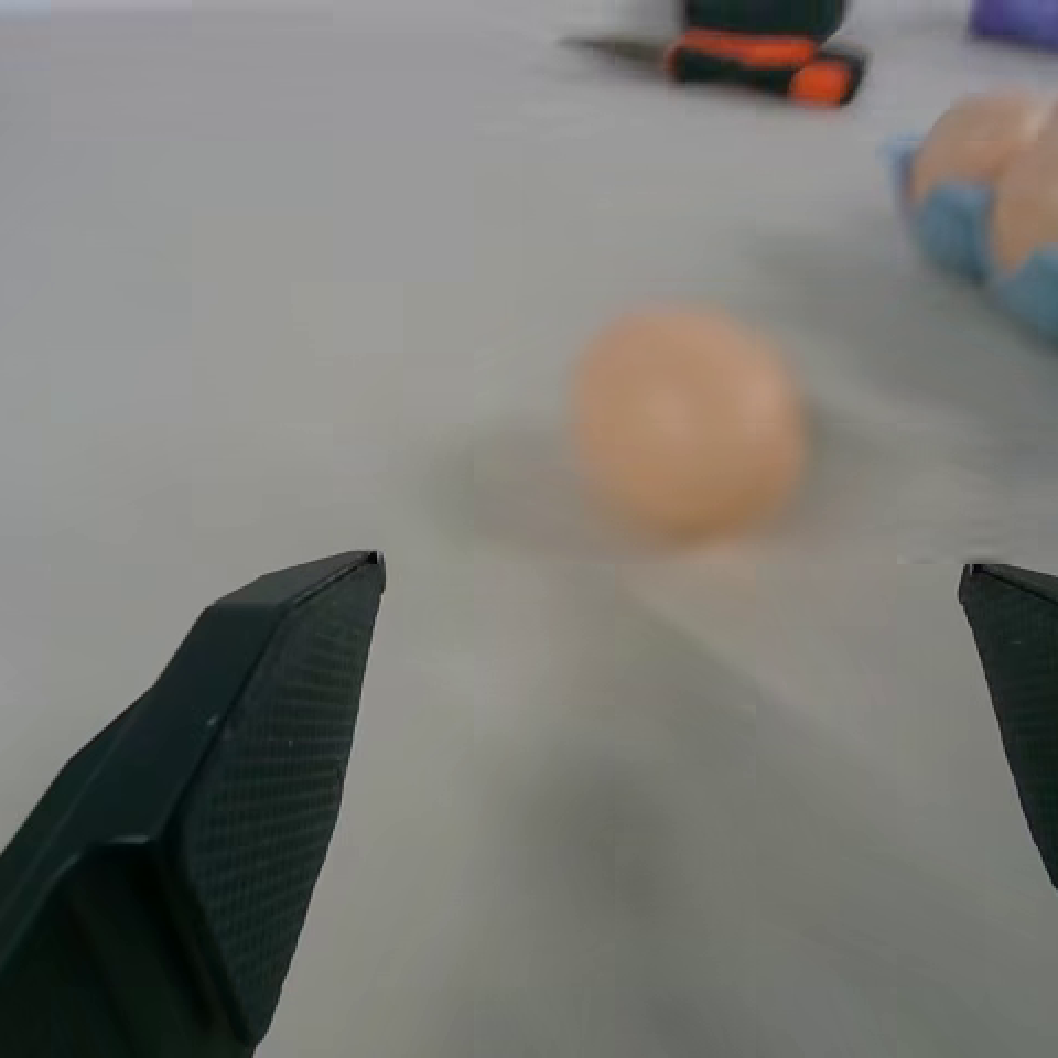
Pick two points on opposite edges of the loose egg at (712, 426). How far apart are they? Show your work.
Real size ~ 4.3 cm
Edge pixels: (571, 426), (805, 426)
Size in pixels = 805 - 571 = 234 px
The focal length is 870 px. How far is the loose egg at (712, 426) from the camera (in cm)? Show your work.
Depth = focal length * real size / size in pixels = 870 * 4.3 / 234 = 16.0 cm
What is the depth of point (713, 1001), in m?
0.096
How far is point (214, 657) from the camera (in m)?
0.070
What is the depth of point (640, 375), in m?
0.155
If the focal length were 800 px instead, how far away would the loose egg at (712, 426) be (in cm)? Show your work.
Depth = focal length * real size / size in pixels = 800 * 4.3 / 234 = 14.7 cm
